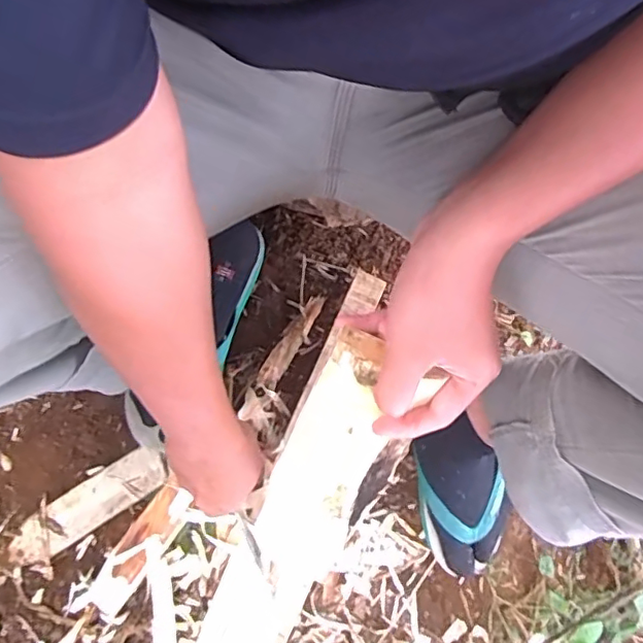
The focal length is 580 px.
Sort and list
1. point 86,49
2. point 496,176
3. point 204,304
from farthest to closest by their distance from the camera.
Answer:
point 204,304 → point 496,176 → point 86,49

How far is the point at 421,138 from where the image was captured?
364 mm

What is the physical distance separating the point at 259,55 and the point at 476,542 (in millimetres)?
529

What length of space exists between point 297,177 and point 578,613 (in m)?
0.610

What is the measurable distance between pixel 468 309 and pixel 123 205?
0.187 m

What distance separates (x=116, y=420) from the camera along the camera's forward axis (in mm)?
645

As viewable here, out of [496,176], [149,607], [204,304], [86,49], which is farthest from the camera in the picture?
[149,607]

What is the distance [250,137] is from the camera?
36.4 cm

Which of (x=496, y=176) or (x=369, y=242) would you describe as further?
(x=369, y=242)

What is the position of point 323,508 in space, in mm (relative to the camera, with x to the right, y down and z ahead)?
(1, 158, 493)

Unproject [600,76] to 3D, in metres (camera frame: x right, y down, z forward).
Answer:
(0.136, -0.120, 0.284)

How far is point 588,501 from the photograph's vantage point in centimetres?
43.4

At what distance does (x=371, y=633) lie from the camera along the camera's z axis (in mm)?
618

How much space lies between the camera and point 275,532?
0.559m

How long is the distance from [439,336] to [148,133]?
0.594 feet

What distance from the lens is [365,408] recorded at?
381 mm

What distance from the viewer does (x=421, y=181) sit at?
378 mm

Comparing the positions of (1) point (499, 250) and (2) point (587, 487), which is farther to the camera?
(2) point (587, 487)

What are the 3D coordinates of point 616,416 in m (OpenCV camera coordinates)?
(0.198, 0.064, 0.390)

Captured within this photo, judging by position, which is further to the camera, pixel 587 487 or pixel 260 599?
pixel 260 599

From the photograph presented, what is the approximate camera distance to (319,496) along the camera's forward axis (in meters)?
0.486

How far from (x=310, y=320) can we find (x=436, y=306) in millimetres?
327

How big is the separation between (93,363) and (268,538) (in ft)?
0.794
